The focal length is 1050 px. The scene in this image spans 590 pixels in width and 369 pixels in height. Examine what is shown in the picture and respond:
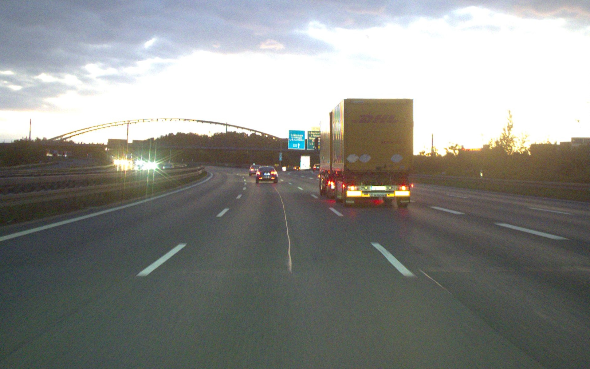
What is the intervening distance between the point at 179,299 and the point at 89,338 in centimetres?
279

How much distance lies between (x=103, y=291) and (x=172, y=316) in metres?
2.36

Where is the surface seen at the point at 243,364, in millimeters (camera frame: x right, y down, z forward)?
(-379, 1403, 8094)

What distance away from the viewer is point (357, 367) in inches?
314

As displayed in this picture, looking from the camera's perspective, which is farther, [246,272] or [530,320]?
[246,272]

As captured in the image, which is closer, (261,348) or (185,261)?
(261,348)

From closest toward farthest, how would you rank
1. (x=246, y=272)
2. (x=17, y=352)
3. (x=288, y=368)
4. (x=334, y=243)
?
(x=288, y=368)
(x=17, y=352)
(x=246, y=272)
(x=334, y=243)

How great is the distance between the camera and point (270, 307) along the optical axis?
1128 centimetres

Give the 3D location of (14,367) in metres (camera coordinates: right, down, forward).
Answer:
(-2.10, 1.40, 7.93)

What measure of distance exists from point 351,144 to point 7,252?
855 inches

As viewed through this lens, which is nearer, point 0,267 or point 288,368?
point 288,368

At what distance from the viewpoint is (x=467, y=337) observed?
30.6 feet

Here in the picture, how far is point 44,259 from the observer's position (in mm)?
17456

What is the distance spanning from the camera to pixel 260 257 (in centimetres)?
1758

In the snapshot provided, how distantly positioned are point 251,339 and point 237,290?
371 centimetres

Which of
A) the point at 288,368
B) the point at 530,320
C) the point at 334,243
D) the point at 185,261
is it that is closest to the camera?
the point at 288,368

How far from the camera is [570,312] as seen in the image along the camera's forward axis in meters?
11.0

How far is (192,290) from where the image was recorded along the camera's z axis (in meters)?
13.1

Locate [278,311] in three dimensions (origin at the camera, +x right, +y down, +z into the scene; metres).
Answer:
(-0.15, 1.38, 11.20)

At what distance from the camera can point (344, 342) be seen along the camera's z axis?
9.12 m

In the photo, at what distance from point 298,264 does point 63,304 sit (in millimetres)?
5193

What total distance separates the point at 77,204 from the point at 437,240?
1872cm

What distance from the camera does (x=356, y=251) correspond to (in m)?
18.3
